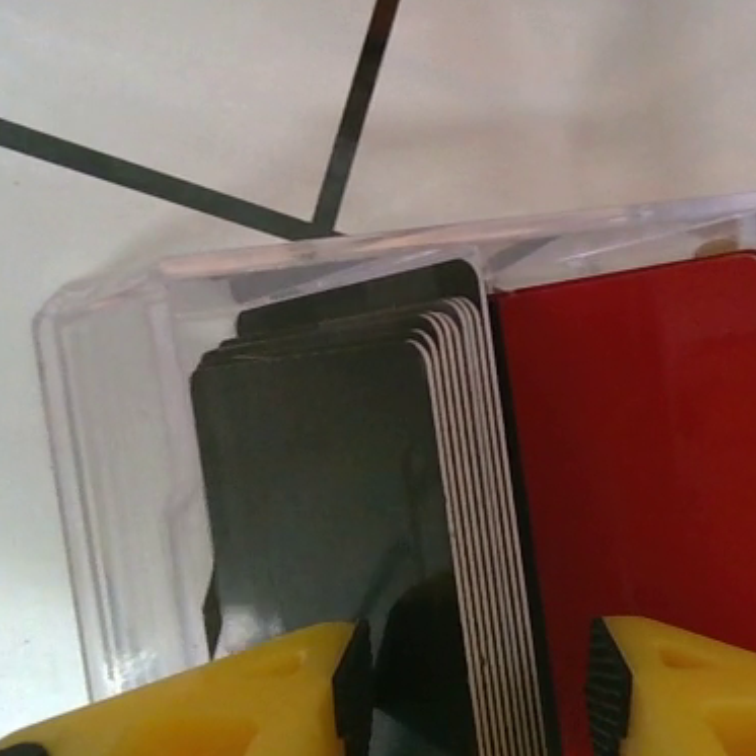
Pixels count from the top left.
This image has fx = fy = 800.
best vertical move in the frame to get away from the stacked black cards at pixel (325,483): down
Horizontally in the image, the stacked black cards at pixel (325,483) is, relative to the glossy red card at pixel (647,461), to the left.
